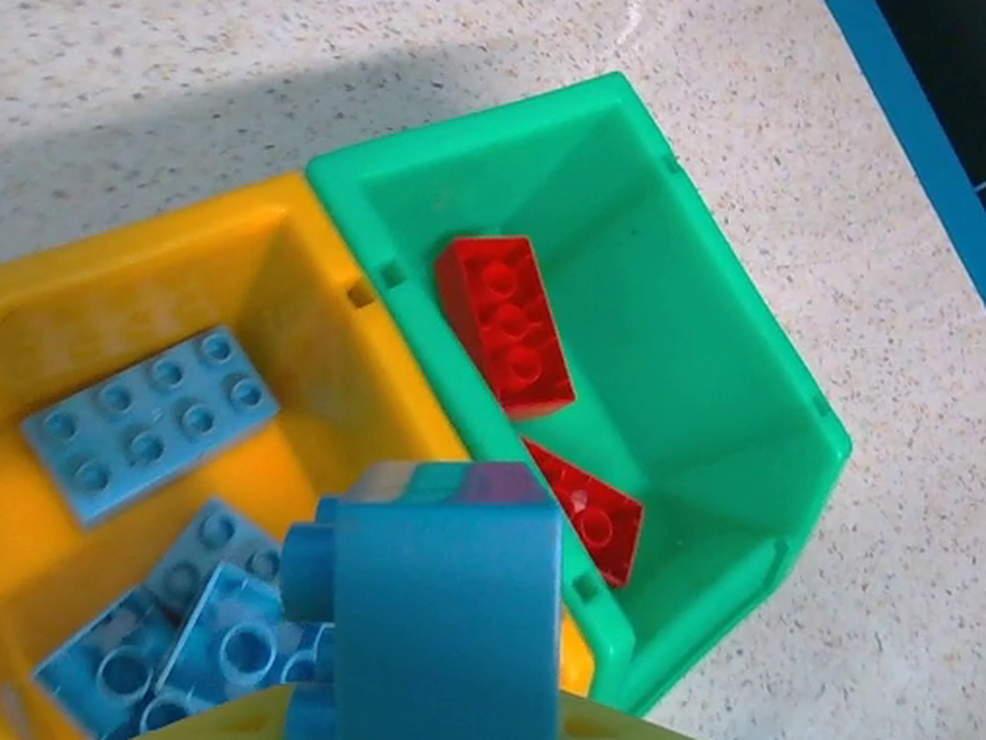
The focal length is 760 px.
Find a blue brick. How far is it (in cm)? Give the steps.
Location: (438, 665)
Edges: (332, 689), (556, 689)
Span in the image = 556 - 332 = 224 px
Physical span ~ 1.9 cm
Depth = focal length * physical span / span in the image = 760 * 1.9 / 224 = 6.4 cm
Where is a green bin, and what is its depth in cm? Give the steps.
Location: (719, 336)
Edges: (472, 114), (748, 615)
Span in the image = sqrt((748 - 472)**2 + (615 - 114)**2) = 572 px
Physical span ~ 18.7 cm
Depth = focal length * physical span / span in the image = 760 * 18.7 / 572 = 24.8 cm
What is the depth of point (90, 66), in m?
0.254
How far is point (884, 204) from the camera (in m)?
0.415
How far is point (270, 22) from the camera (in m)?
0.287
